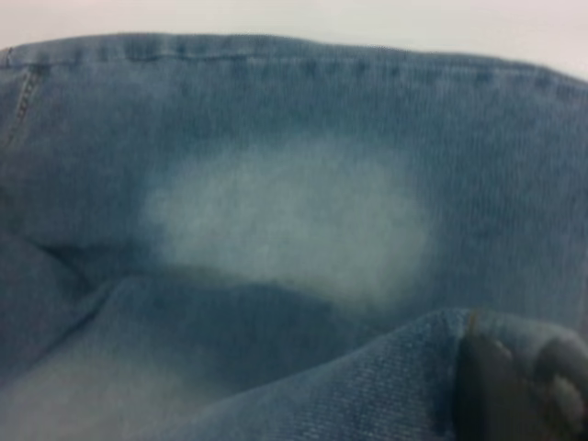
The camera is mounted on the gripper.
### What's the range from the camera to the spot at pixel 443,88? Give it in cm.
Estimated at 32.3 cm.

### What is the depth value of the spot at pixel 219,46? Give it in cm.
38.0 cm.

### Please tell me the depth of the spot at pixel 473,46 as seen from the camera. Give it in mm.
Looks like 326 mm.

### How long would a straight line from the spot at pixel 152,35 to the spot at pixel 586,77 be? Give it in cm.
28.2 cm or so.

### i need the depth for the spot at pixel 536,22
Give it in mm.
I'd estimate 318 mm.

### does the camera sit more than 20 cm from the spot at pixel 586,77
Yes.

